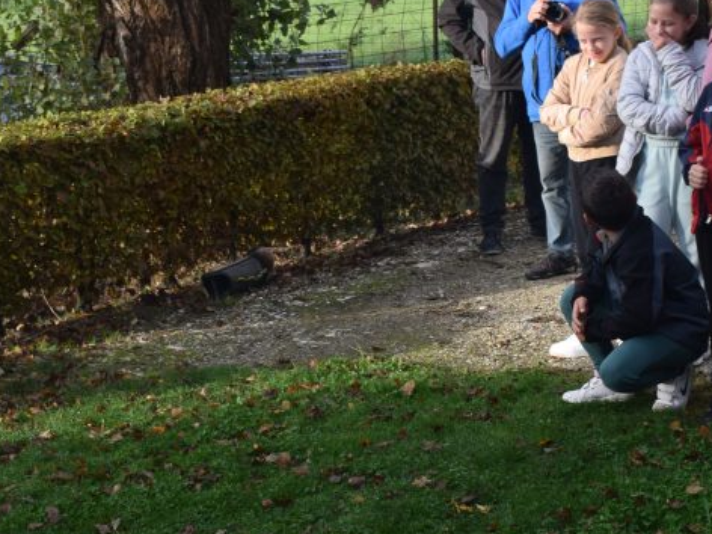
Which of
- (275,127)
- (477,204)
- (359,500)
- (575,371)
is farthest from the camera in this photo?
(477,204)

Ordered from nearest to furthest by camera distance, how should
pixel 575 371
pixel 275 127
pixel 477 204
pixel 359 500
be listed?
1. pixel 359 500
2. pixel 575 371
3. pixel 275 127
4. pixel 477 204

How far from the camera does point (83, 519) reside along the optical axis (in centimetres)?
613

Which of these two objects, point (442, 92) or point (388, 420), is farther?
point (442, 92)

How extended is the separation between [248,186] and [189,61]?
4.73 feet

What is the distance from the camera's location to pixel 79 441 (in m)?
7.15

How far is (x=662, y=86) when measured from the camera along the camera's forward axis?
23.0 ft

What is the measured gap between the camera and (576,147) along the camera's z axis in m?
8.02

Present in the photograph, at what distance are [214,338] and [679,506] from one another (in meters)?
4.24

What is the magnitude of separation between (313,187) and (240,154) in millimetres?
830

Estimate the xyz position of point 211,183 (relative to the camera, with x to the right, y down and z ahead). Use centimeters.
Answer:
(-108, -63, 1021)

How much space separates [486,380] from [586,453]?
1362mm

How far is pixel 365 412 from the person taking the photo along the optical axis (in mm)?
7177

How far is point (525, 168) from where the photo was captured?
10.9 m

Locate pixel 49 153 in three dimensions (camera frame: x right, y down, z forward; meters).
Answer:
(-2.09, -0.77, 9.25)

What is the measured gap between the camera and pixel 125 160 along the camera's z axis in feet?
31.5

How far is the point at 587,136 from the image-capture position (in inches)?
312

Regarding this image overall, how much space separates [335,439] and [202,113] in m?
3.98

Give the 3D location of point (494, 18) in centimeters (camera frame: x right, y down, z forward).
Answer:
(101, -182, 1003)

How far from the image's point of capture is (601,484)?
5.89 metres

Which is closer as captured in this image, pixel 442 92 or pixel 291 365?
pixel 291 365

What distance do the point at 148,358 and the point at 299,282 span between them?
199cm

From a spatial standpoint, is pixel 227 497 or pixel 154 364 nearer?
pixel 227 497
